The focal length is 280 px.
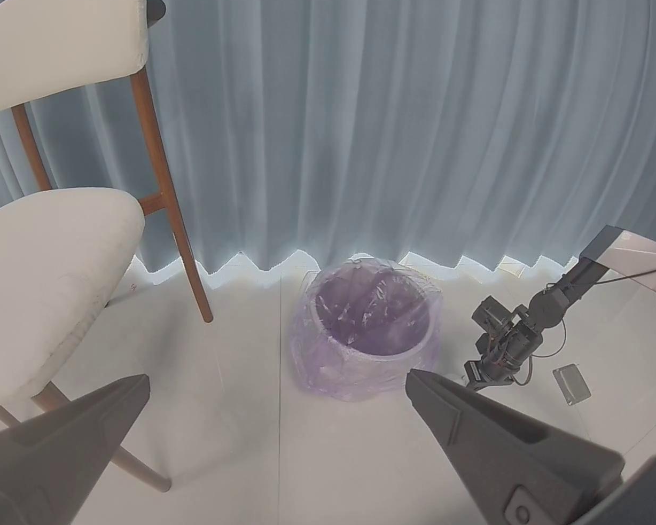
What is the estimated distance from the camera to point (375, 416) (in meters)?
0.574

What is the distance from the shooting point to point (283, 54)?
18.69 inches

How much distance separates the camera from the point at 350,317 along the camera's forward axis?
0.603 meters

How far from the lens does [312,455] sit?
0.494 m

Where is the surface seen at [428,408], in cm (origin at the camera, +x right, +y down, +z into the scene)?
(3.6, 4.9, 8.9)

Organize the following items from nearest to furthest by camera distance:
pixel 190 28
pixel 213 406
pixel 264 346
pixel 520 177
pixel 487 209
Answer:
pixel 190 28 < pixel 213 406 < pixel 264 346 < pixel 520 177 < pixel 487 209

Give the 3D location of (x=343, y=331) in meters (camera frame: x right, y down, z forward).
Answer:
(0.036, 0.150, 0.604)

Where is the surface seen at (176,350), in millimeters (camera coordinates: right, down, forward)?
(-374, 230, 618)

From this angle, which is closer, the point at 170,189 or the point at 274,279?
the point at 170,189

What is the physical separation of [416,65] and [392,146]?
214 mm

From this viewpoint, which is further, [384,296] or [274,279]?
[274,279]

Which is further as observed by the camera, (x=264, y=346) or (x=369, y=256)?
(x=369, y=256)

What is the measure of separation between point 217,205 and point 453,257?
2.546ft

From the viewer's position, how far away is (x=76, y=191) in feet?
1.082

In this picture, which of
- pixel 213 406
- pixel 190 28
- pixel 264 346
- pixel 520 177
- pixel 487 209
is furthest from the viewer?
pixel 487 209

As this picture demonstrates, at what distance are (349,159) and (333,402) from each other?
0.547m

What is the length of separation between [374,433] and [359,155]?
634 millimetres

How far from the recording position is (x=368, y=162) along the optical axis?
70.9 cm

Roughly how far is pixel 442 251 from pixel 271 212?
1.954ft

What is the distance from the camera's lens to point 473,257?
0.994m

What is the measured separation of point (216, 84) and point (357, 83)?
309 millimetres

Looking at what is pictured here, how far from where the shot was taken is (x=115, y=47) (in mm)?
186

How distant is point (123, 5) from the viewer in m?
0.154
